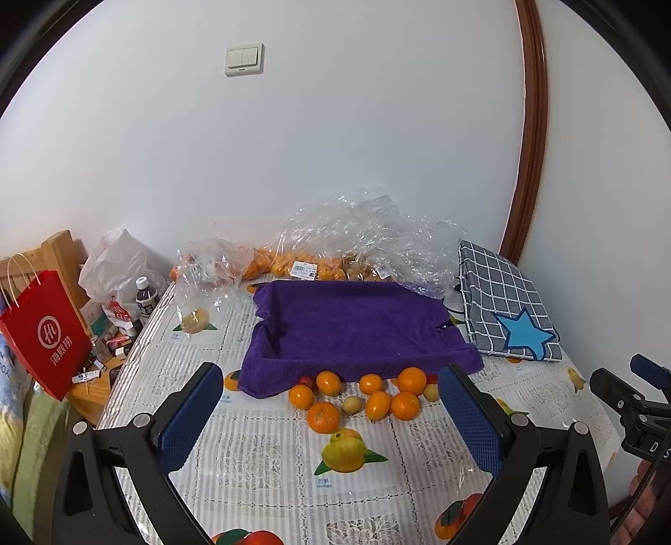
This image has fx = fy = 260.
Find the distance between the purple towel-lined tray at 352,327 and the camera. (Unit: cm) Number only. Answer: 45.5
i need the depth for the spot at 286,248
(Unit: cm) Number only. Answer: 58.7
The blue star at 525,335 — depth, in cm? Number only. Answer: 41.8
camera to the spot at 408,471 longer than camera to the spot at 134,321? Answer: nope
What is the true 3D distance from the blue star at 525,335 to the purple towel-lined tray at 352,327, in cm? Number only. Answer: 36.6
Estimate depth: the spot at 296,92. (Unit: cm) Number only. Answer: 45.5
